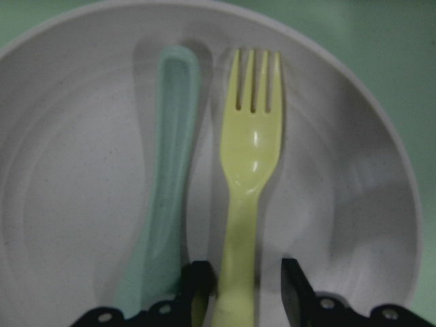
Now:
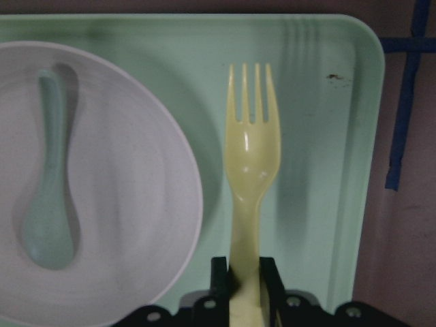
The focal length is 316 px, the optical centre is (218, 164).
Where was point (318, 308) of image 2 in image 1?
on the gripper
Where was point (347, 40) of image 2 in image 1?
out of view
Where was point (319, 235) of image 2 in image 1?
out of view
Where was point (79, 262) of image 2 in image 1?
out of view
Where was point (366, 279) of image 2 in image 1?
out of view
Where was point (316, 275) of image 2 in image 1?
out of view
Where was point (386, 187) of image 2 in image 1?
out of view
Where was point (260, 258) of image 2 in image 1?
on the gripper
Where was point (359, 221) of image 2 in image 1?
out of view
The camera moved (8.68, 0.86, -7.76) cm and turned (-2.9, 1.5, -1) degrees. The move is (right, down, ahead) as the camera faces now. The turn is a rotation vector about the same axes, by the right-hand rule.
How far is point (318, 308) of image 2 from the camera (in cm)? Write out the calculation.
Match in image 1: it moves with the camera, so can't triangulate
Estimated depth ≈ 11.2 cm
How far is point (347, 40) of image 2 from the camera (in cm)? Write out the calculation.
Match in image 1: out of view, so can't triangulate
Estimated depth ≈ 20.5 cm
